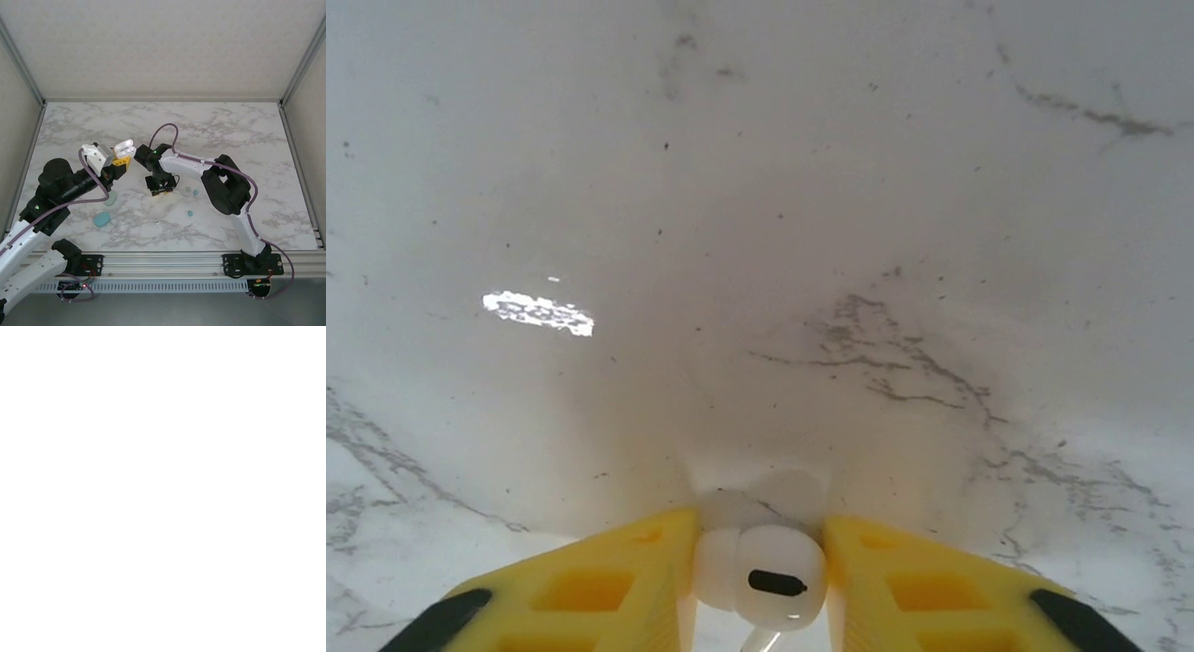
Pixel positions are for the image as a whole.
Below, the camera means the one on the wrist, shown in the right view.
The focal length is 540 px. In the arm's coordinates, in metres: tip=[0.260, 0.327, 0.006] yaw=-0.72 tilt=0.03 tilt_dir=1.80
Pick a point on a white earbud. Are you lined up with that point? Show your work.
White earbud: at (763, 577)
Where the gripper would land: (761, 534)
Error right in the picture: about 0.001 m
Error up in the picture: about 0.003 m
Picture right, in the arm's axes = (cos(yaw), sin(yaw)) = (cos(-0.72), sin(-0.72)) = (0.752, -0.659)
Picture up, in the arm's axes = (-sin(yaw), cos(yaw)) = (0.659, 0.752)
Move = error right * picture right + error up * picture up = 0.001 * (0.752, -0.659) + 0.003 * (0.659, 0.752) = (0.003, 0.002) m
Target = tip + move = (0.260, 0.327) + (0.003, 0.002) = (0.263, 0.329) m
Distance to move = sqrt(0.003^2 + 0.002^2) = 0.004 m
Lined up (within 0.02 m)? 0.004 < 0.02, so yes
